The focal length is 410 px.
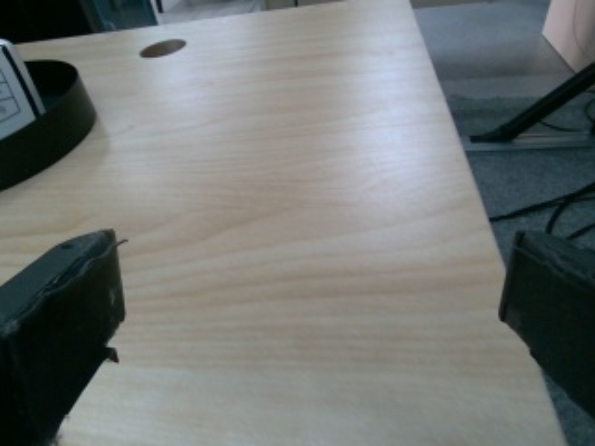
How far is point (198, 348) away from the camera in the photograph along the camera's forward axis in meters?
0.15

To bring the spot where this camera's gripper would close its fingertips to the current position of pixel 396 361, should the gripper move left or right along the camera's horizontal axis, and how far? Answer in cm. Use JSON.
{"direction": "right", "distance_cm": 3.0}

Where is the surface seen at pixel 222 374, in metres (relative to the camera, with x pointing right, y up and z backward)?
(-0.026, -0.053, -0.141)

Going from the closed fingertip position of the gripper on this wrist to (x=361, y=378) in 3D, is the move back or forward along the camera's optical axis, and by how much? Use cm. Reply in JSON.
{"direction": "forward", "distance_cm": 2.2}

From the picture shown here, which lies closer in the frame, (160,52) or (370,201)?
(370,201)

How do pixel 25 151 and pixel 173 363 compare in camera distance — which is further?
pixel 25 151

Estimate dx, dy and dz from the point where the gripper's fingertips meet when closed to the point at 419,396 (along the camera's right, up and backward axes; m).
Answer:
(0.035, -0.048, -0.016)

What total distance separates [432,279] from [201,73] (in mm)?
276

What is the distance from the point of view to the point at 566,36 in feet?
5.50

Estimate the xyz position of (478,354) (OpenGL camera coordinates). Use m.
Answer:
(0.060, -0.043, -0.136)

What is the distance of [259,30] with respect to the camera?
1.350ft

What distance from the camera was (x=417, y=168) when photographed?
212 millimetres

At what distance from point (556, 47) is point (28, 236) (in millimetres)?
2129

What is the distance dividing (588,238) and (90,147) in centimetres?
108.4

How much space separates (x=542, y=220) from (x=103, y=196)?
3.567ft

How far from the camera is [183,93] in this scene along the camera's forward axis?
1.053ft

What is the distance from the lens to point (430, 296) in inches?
6.09

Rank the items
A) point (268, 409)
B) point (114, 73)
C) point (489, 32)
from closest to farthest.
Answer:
point (268, 409), point (114, 73), point (489, 32)

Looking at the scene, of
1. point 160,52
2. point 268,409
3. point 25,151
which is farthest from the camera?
point 160,52

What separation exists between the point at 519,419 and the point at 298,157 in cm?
16.1

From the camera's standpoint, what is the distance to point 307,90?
29.5 cm

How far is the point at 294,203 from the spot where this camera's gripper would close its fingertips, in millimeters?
93

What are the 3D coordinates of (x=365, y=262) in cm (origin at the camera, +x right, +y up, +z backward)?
(2.8, -1.7, -17.0)

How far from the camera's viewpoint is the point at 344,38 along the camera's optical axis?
361 mm

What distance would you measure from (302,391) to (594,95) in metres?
1.71

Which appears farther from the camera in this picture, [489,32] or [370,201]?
[489,32]

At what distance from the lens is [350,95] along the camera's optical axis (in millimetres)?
280
